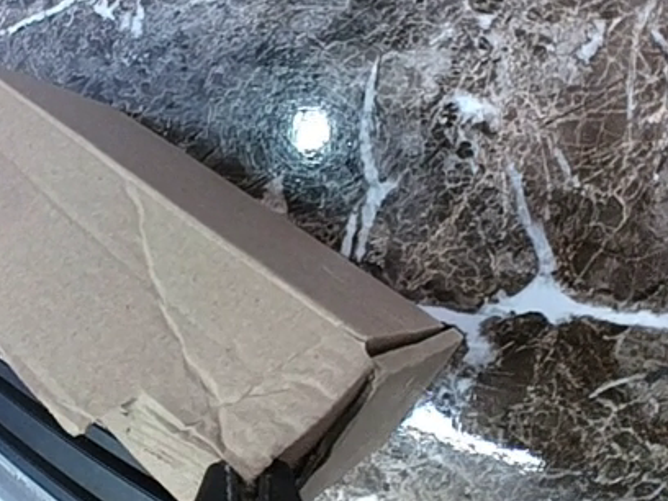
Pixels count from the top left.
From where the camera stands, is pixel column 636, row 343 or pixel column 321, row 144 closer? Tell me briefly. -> The nearer one is pixel column 636, row 343.
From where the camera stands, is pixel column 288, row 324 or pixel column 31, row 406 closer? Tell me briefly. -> The nearer one is pixel column 288, row 324.
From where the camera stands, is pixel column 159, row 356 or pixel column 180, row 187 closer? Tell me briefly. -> The nearer one is pixel column 159, row 356.
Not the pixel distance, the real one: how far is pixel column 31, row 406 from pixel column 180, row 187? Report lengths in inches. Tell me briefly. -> About 8.1 in apart.
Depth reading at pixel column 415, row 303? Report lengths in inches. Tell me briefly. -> 7.4 in or so.
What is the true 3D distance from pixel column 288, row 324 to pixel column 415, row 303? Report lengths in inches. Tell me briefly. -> About 3.5 in, straight-line.
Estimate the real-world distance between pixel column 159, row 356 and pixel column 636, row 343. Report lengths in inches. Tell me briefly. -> That's roughly 5.5 in.
